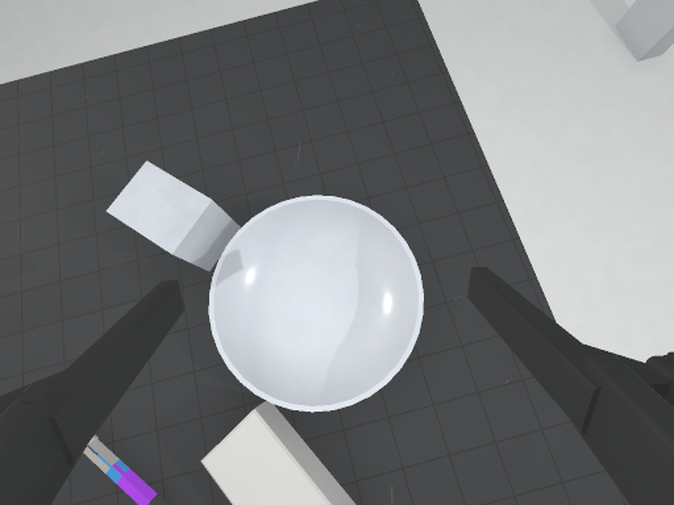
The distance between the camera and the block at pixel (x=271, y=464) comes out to 0.178m.
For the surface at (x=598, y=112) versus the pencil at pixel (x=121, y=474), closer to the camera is the pencil at pixel (x=121, y=474).
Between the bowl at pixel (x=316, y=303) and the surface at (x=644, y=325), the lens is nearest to the bowl at pixel (x=316, y=303).
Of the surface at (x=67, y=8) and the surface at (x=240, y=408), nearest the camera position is the surface at (x=240, y=408).
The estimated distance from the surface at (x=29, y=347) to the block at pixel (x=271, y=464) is 0.195m.
